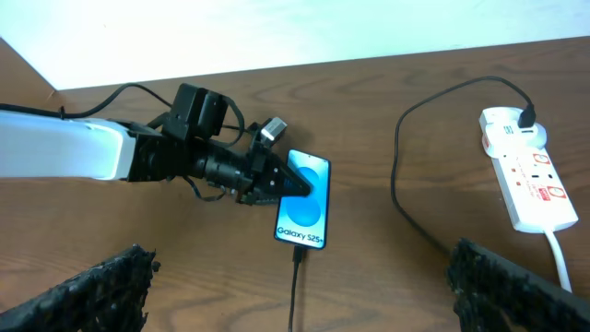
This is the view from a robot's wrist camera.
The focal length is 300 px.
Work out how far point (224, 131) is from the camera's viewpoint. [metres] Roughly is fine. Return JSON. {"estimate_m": 0.64}
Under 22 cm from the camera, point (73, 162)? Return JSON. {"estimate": false}
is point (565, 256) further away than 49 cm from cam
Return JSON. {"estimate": false}
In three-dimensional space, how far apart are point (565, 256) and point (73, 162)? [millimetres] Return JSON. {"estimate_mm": 543}
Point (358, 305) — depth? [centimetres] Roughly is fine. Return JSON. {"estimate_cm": 37}
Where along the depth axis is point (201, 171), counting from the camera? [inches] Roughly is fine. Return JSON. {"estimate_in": 16}
